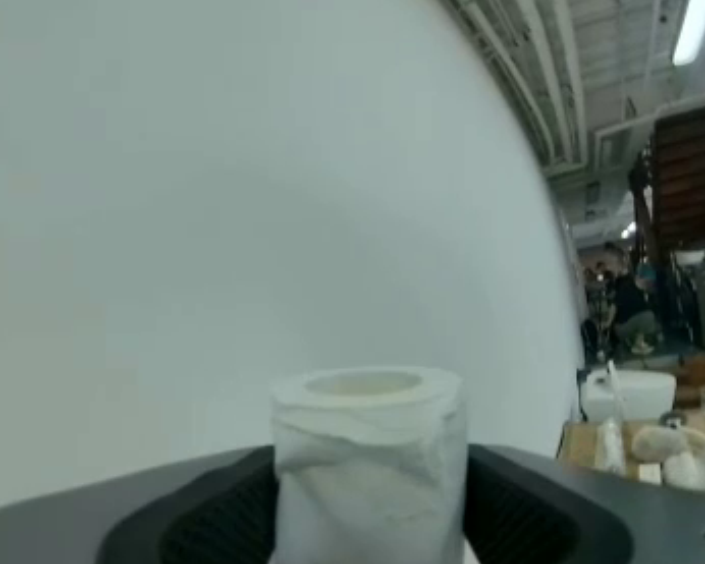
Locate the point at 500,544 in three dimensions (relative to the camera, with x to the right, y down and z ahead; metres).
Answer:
(0.038, 0.068, 0.058)

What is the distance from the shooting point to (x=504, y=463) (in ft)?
0.228

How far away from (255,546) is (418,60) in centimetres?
62.8

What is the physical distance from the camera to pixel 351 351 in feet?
0.678

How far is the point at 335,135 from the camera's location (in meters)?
0.244

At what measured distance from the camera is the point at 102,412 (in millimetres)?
97

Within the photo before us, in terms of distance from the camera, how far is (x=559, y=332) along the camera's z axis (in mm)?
1117

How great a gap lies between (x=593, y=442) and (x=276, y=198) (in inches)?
45.96

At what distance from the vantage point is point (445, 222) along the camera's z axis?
0.377 metres

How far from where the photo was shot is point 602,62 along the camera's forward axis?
1516 millimetres

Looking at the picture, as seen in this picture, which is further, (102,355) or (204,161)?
(204,161)

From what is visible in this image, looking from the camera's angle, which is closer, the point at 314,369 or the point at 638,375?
the point at 314,369

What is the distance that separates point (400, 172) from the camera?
315mm

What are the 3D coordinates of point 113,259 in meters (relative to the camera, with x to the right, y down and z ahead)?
(-0.102, -0.010, 0.113)

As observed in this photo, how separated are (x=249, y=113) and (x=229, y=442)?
19.3 centimetres

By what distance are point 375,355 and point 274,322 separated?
0.090m

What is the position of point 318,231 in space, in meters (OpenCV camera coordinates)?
(-0.023, -0.035, 0.207)

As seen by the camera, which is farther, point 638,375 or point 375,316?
point 638,375

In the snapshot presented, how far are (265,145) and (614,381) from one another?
4.786ft

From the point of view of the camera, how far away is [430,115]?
43.4 centimetres

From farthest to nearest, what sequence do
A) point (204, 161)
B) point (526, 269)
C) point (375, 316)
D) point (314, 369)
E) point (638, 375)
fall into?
point (638, 375), point (526, 269), point (375, 316), point (314, 369), point (204, 161)

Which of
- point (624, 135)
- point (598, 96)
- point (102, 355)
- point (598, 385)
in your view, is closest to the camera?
point (102, 355)

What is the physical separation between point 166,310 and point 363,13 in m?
0.459
